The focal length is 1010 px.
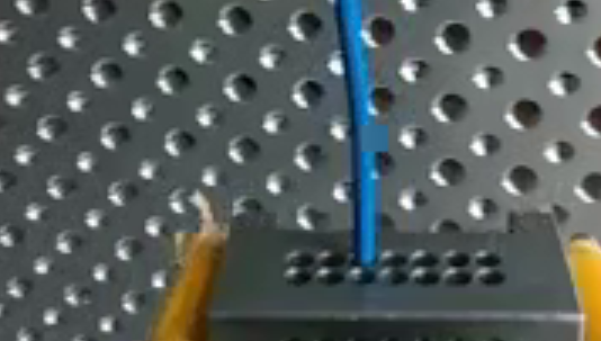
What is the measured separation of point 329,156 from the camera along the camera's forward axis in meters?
0.29

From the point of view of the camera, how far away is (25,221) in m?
0.33

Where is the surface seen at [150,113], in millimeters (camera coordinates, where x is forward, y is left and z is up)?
(304, 44, 17)

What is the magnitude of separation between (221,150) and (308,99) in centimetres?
3.2

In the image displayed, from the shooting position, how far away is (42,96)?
0.31 meters

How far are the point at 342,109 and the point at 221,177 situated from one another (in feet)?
0.16

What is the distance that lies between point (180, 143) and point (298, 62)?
4.9 centimetres

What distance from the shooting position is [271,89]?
11.29 inches

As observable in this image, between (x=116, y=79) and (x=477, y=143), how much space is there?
107mm

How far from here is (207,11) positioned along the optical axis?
28.1 cm

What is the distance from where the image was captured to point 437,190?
288 millimetres

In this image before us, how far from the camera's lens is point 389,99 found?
283mm

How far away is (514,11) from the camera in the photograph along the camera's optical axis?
0.26 meters

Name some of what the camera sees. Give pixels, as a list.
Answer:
- small dark rectangular connector block (396, 312)

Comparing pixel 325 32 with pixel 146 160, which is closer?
pixel 325 32

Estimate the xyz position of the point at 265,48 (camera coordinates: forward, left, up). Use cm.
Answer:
(28.2, 1.0, 3.4)

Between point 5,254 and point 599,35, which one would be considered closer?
point 599,35

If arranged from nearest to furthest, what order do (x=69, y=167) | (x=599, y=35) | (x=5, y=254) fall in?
(x=599, y=35), (x=69, y=167), (x=5, y=254)
